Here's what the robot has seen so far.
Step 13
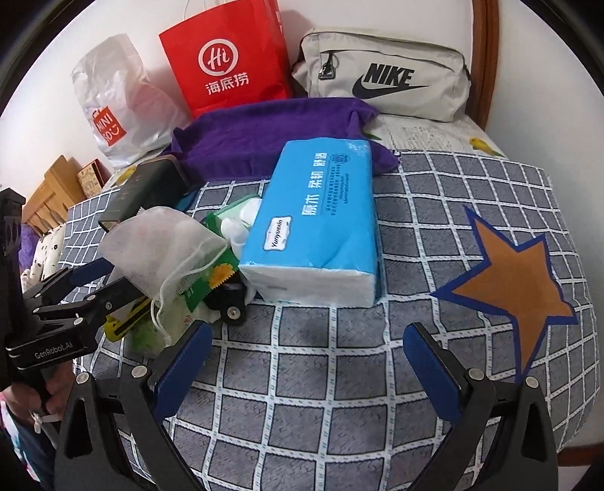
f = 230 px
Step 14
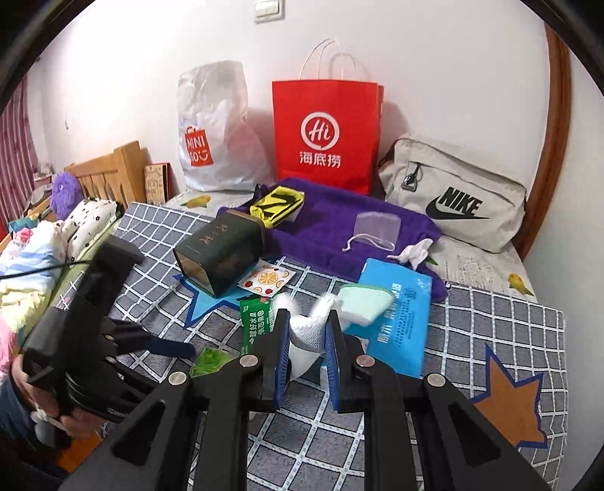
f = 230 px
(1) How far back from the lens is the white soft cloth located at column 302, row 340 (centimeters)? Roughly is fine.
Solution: 12cm
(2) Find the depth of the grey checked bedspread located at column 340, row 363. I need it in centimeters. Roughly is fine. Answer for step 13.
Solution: 15cm
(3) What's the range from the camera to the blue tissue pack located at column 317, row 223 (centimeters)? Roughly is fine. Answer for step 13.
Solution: 15cm
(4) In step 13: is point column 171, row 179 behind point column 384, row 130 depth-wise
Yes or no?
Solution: no
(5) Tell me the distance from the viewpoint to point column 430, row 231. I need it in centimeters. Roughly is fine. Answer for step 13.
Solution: 21cm
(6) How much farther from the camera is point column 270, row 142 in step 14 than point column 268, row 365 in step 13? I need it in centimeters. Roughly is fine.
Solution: 46cm
